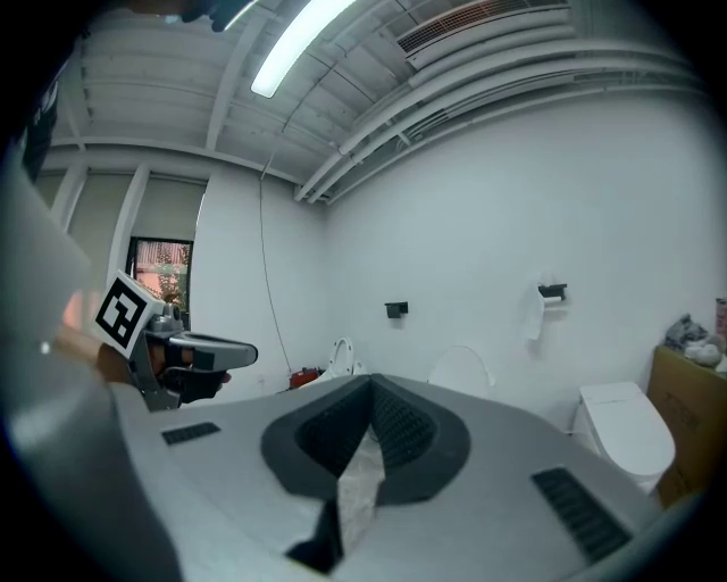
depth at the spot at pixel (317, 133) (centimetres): 148.3
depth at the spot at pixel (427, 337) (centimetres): 134.5
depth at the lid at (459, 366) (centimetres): 86.6
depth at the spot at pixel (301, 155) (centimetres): 173.3
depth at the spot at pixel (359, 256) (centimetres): 191.1
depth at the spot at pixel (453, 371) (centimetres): 87.8
